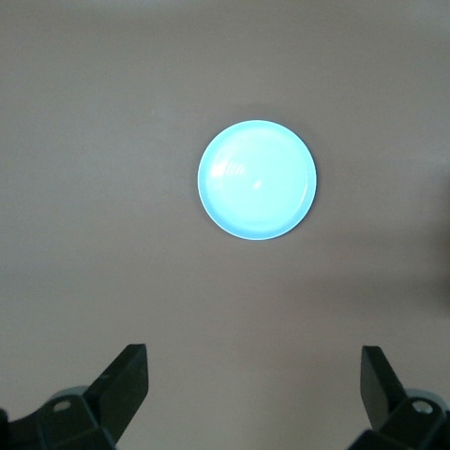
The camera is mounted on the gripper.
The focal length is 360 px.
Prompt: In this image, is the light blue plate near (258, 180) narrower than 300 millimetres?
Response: yes

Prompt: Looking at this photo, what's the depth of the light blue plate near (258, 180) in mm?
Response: 580 millimetres

